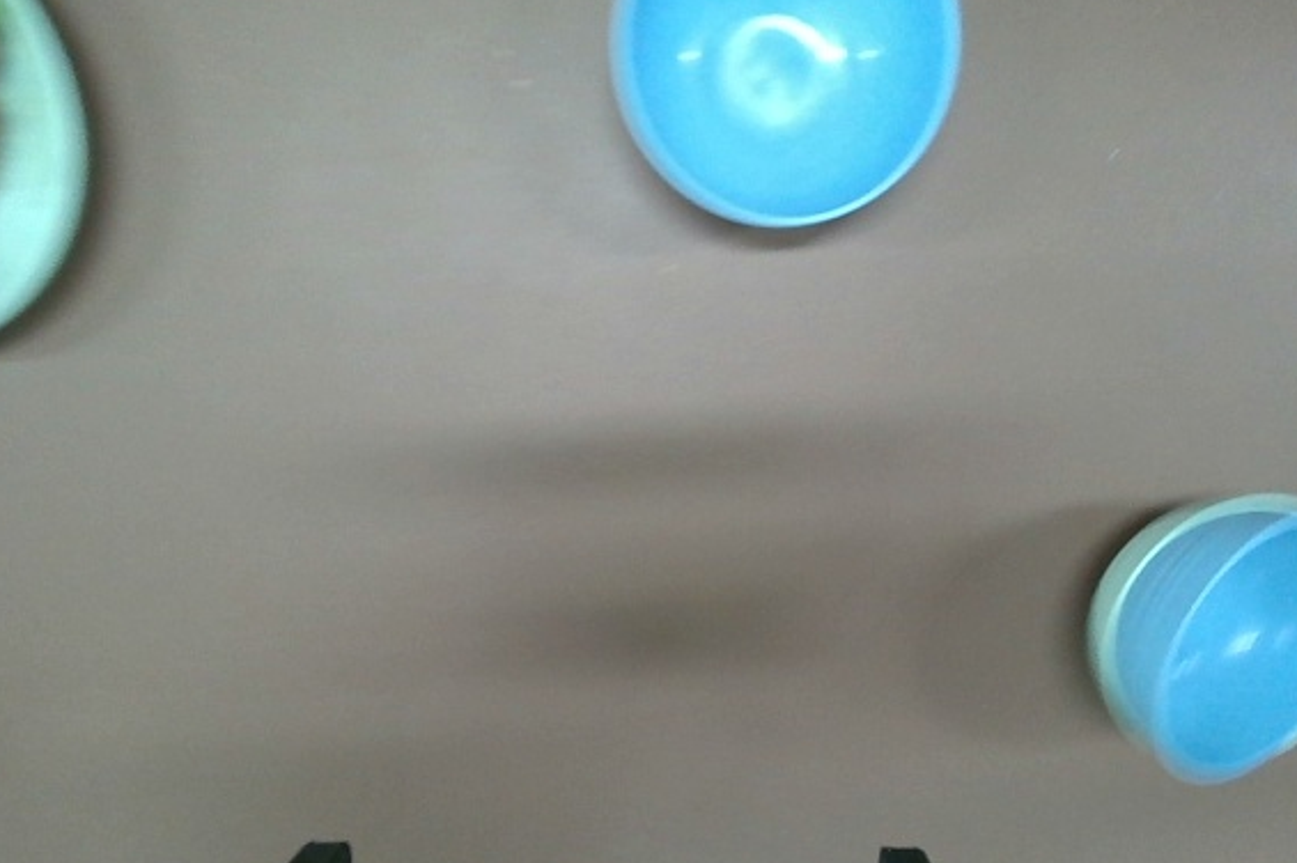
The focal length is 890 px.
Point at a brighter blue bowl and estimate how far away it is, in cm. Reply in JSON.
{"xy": [783, 95], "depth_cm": 39.5}
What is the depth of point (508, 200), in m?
0.40
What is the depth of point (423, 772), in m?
0.47
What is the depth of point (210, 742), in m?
0.46
